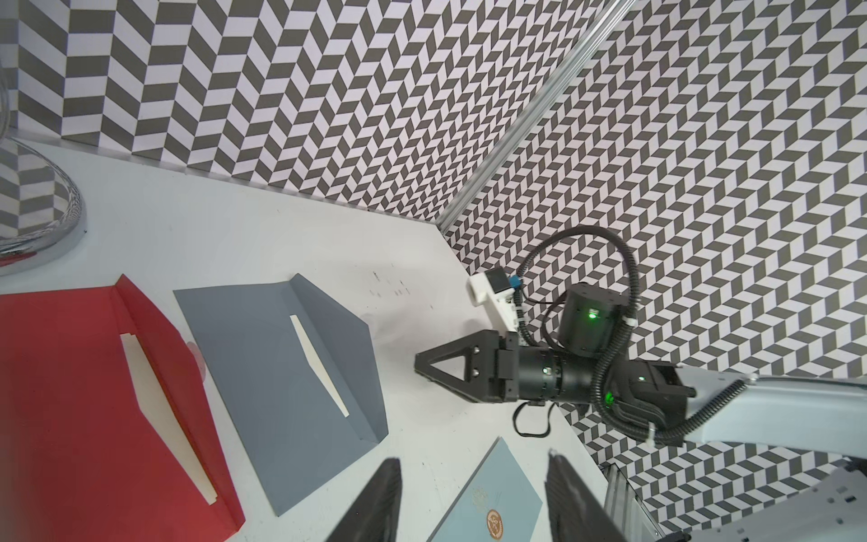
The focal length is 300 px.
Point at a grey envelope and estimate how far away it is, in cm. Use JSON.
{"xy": [281, 376], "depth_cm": 32.1}
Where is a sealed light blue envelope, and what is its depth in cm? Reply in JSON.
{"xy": [492, 498], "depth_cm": 40.9}
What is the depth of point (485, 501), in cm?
39.7
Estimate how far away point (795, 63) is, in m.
0.507
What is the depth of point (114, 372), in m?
0.238
